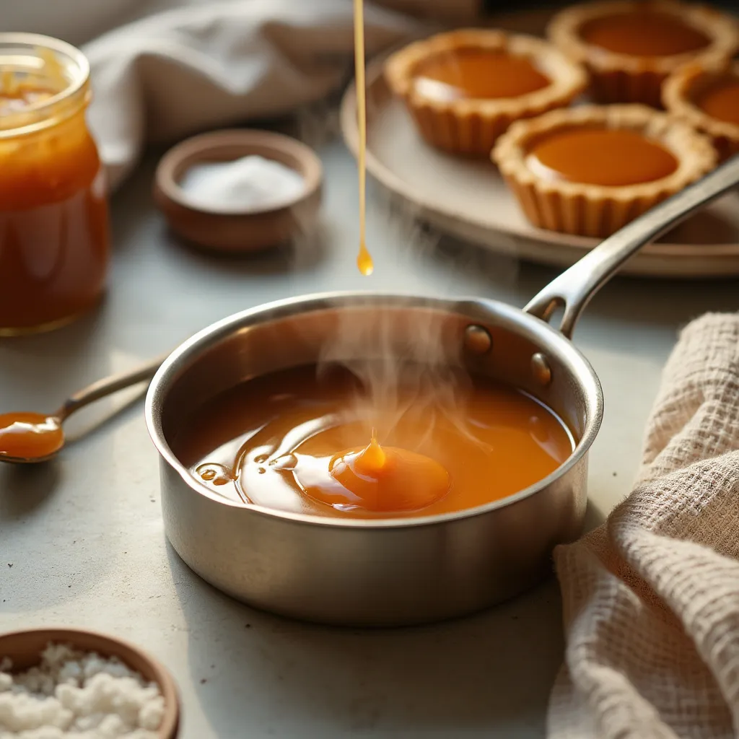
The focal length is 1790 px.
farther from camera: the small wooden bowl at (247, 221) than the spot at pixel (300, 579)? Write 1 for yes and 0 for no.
1

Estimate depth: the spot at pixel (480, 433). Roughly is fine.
0.57 metres.

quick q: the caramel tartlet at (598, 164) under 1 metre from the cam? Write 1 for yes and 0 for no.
1

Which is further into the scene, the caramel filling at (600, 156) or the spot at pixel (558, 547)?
The caramel filling at (600, 156).

